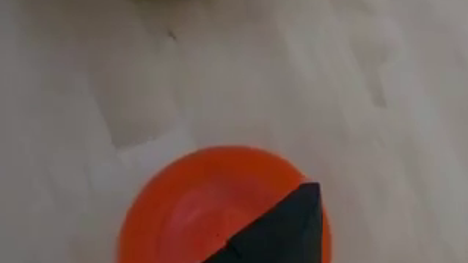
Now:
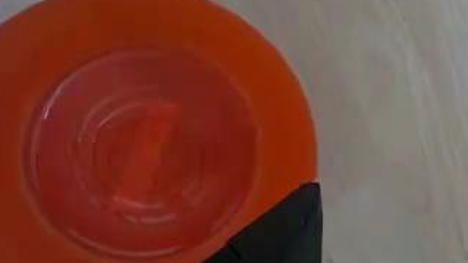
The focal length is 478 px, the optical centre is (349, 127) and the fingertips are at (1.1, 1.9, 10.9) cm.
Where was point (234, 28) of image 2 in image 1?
[281, 167]
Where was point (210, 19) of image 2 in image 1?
[266, 163]
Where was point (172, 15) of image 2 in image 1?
[245, 159]
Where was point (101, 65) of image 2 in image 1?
[201, 188]
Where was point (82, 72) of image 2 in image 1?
[188, 194]
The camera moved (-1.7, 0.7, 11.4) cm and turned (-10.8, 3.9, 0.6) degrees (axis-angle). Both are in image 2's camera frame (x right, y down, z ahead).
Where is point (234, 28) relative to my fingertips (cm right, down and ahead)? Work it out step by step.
Same point in image 1: (281, 167)
Lens distortion: small
Without the rotation = (281, 167) rotated by (10.8, -3.9, -0.6) degrees = (247, 77)
Shift in y = 77 - 28 = 49 px
Pixels from centre = 77 - 127 = -50 px
Depth = (focal length × move down - pixels from centre × move ahead) / shift = (478 × 0.7 - (-50) × 11.4) / 49 = (334.6 - (-570)) / 49 = 904.6 / 49 = 18.5 cm
Right of the camera = (x - centre x) × depth / focal length = (234 - 349) × 18.5 / 478 = -4.5 cm
Down from the camera = (y - centre y) × depth / focal length = (28 - 127) × 18.5 / 478 = -3.8 cm
From the fingertips = (right, down, depth) - fingertips = (-4.5, -3.8, 18.5) - (1.1, 1.9, 10.9) = (-5.6, -5.7, 7.6) cm
If I closed now, would that point be between the fingertips? no
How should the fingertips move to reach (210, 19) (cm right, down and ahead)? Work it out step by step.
Same point in image 1: (266, 163)
Lens distortion: small
Without the rotation = (266, 163) rotated by (10.8, -3.9, -0.6) degrees = (232, 73)
Shift in y = 73 - 19 = 54 px
Pixels from centre = 73 - 127 = -54 px
Depth = (focal length × move down - pixels from centre × move ahead) / shift = (478 × 0.7 - (-54) × 11.4) / 54 = (334.6 - (-615.6)) / 54 = 950.2 / 54 = 17.6 cm
Right of the camera = (x - centre x) × depth / focal length = (210 - 349) × 17.6 / 478 = -5.1 cm
Down from the camera = (y - centre y) × depth / focal length = (19 - 127) × 17.6 / 478 = -4.0 cm
From the fingertips = (right, down, depth) - fingertips = (-5.1, -4.0, 17.6) - (1.1, 1.9, 10.9) = (-6.2, -5.9, 6.7) cm
If I closed now, would that point be between the fingertips? no
